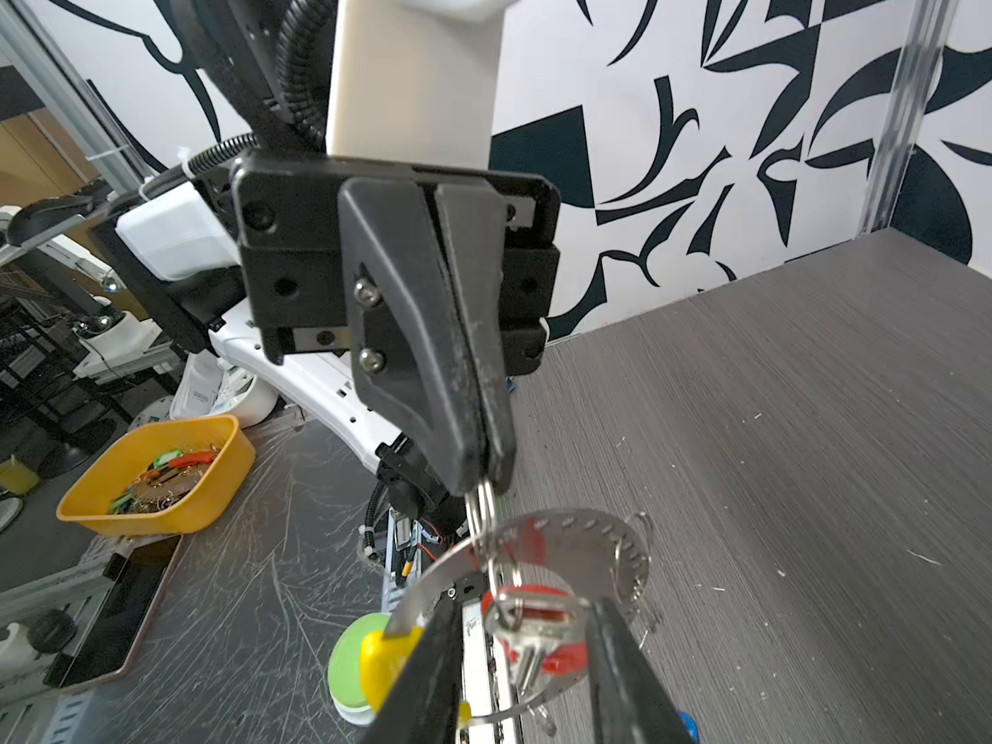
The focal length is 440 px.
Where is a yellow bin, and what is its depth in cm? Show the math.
Location: (198, 434)
Edge pixels: (69, 489), (250, 468)
Size in the image = √((250 − 69)² + (489 − 468)²) = 182 px
True size ≈ 25.8 cm
Distance from the camera = focal length × true size / size in the image = 440 × 25.8 / 182 = 62.4 cm
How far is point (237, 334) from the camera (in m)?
0.411
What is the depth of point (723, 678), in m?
0.356
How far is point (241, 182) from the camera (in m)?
0.110
